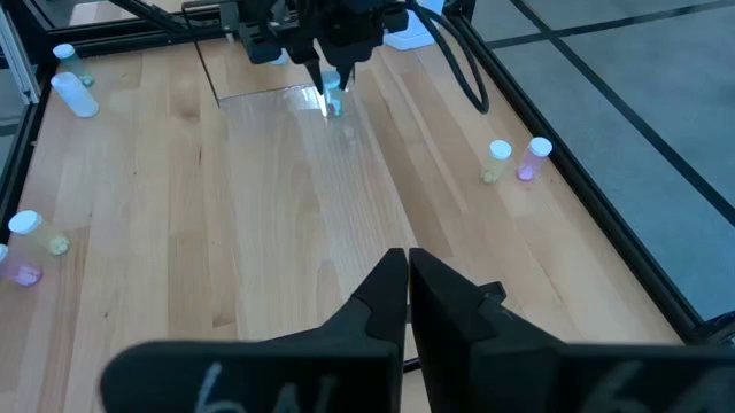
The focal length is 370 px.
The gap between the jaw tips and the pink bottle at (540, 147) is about forty-two centimetres.
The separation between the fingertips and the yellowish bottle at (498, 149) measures forty centimetres.
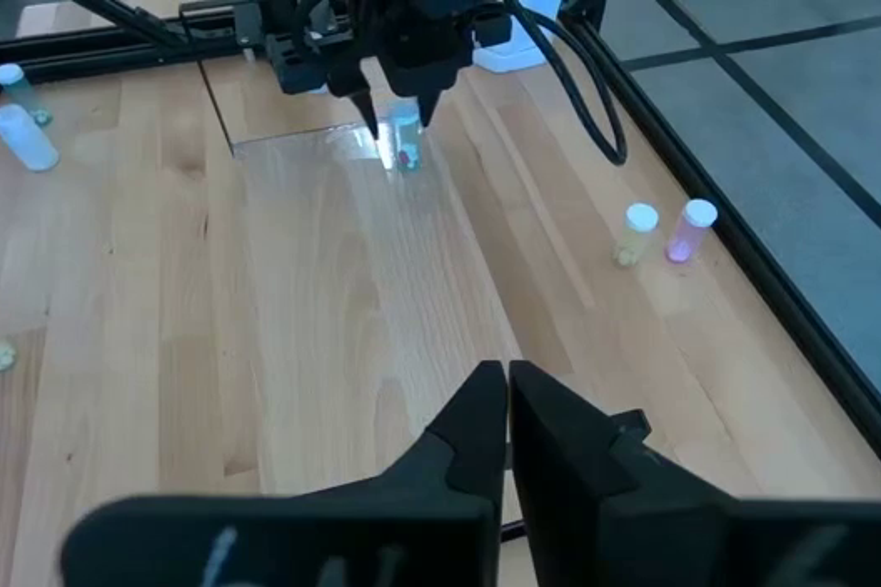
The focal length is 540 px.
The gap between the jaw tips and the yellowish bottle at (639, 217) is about thirty-nine centimetres.
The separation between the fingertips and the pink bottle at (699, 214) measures forty-two centimetres.
